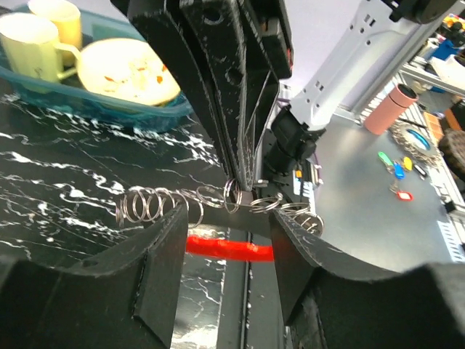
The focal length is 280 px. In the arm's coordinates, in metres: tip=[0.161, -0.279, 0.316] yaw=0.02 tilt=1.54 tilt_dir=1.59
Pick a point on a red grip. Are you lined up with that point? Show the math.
Red grip: pixel (212, 247)
Going straight down, the gripper lands at: (169, 327)
Offset right in the picture ≈ 0.009 m
Offset up in the picture ≈ 0.020 m
Picture right, in the arm's axes = (cos(yaw), sin(yaw)) = (cos(0.02), sin(0.02)) = (1.000, 0.020)
Picture up, in the arm's axes = (-sin(yaw), cos(yaw)) = (-0.020, 1.000)
Move = offset right × picture right + offset up × picture up = 0.009 × (1.000, 0.020) + 0.020 × (-0.020, 1.000) = (0.009, 0.020) m
Goal = tip + move = (0.161, -0.279) + (0.009, 0.020) = (0.170, -0.259) m
Distance to move = √(0.009² + 0.020²) = 0.022 m
Lined up (within 0.02 m)? 0.022 ≥ 0.02, so no
